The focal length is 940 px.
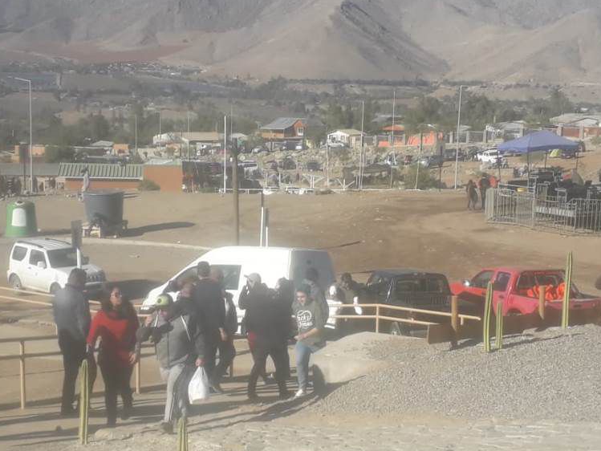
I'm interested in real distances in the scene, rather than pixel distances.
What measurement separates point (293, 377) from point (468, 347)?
2373 millimetres

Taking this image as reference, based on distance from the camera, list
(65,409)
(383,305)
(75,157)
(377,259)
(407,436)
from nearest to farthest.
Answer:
(407,436) → (65,409) → (383,305) → (377,259) → (75,157)

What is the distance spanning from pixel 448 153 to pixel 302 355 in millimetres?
68557

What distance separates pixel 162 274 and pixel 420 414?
18630 mm

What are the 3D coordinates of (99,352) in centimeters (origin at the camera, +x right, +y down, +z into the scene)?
(-191, 121, 894)

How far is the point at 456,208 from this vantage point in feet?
128

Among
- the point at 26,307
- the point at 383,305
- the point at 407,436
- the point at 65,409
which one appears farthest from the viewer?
the point at 26,307

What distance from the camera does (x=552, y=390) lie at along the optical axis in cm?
885

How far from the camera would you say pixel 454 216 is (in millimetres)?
36033

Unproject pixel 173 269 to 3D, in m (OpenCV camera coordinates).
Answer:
(-3.74, 1.29, 27.64)

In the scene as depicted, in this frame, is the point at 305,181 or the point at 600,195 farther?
the point at 305,181

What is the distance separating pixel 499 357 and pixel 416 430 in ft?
8.01

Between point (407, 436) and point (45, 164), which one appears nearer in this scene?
point (407, 436)

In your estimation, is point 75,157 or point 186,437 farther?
point 75,157

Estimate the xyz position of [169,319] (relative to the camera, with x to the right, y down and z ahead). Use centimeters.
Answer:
(-118, 85, 842)

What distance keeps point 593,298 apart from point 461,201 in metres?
26.7

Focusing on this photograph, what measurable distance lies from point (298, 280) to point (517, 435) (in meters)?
7.55

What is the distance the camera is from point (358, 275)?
84.6 ft

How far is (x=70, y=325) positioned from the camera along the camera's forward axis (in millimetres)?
9276

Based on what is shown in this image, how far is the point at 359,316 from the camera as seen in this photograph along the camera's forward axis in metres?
13.9

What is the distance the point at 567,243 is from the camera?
29.2 metres

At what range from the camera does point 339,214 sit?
3764cm

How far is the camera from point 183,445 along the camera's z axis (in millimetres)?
5941
